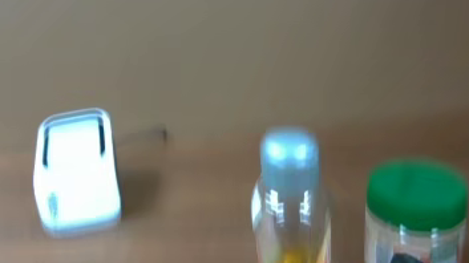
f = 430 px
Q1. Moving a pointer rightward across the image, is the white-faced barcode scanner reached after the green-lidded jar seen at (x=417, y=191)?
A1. no

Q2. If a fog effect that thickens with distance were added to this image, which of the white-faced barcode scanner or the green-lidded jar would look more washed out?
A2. the white-faced barcode scanner

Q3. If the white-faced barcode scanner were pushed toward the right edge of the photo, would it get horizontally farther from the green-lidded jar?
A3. no

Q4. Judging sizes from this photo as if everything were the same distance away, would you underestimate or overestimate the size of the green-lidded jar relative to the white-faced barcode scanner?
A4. overestimate

